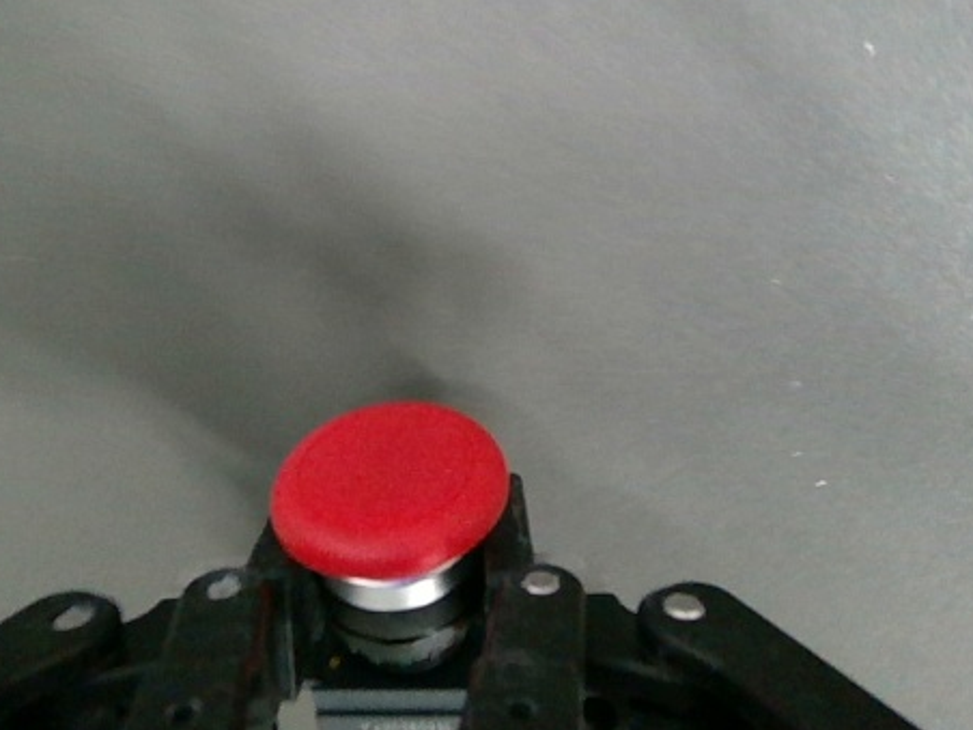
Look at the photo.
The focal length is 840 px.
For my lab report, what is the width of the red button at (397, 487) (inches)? 1.5 in
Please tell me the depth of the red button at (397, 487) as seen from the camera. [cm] 13.1 cm
